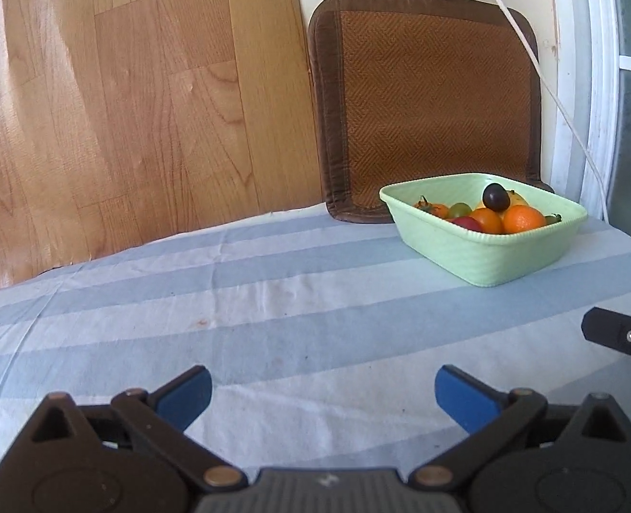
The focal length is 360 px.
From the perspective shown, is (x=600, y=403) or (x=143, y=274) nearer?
(x=600, y=403)

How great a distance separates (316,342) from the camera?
0.240 metres

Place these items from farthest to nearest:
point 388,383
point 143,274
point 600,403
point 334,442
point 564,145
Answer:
1. point 564,145
2. point 143,274
3. point 388,383
4. point 334,442
5. point 600,403

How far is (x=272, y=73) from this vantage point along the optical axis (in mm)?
416

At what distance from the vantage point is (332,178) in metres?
0.488

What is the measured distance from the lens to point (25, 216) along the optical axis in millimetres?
417

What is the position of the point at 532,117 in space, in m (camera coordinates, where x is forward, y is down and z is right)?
(0.492, -0.245, 0.362)

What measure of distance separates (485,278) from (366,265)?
0.363 feet

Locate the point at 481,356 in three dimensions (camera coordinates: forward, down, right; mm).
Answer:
(206, 63, 107)

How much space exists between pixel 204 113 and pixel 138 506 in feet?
1.505

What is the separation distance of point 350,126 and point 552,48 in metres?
0.424

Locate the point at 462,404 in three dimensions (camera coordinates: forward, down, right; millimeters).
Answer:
(106, 50, 50)

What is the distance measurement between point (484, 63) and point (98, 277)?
60.8 centimetres

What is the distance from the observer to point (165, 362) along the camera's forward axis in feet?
0.766

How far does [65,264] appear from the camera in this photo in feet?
1.482

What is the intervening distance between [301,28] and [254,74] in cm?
8.6

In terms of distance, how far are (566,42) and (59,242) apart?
89.8cm

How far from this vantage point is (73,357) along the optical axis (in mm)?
242

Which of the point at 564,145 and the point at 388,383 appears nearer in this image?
the point at 388,383

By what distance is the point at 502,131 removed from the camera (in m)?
0.490

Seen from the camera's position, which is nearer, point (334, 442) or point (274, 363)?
point (334, 442)

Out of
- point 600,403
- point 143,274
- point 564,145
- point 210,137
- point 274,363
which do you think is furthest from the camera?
point 564,145

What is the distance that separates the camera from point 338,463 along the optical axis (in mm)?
154
